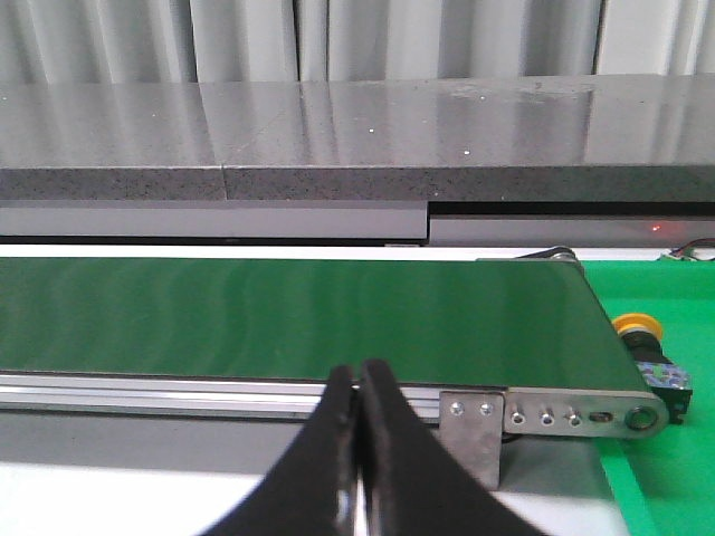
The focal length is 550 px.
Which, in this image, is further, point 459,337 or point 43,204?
point 43,204

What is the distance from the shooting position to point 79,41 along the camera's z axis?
1.20 metres

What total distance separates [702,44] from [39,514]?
124.4 centimetres

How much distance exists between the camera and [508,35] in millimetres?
1083

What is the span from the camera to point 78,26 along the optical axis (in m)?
1.18

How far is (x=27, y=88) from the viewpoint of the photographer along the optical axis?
111.3 centimetres

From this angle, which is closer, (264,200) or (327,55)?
(264,200)

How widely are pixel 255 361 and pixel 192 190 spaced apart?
33.3 cm

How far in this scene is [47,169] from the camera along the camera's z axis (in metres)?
0.61

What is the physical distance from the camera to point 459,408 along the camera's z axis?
29.8cm

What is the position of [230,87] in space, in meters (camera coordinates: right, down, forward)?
(-0.241, -0.327, 1.081)

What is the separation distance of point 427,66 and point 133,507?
1.01 metres

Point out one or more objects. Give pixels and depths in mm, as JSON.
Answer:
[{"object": "metal bracket", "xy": [472, 429], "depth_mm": 302}, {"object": "button", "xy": [647, 341], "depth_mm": 390}]

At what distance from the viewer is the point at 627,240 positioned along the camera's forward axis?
0.60 m

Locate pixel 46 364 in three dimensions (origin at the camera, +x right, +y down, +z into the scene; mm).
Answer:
(-181, 64, 326)

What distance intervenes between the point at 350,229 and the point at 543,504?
371 millimetres

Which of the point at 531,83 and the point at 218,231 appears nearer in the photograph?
the point at 218,231

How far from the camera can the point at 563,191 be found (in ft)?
1.86
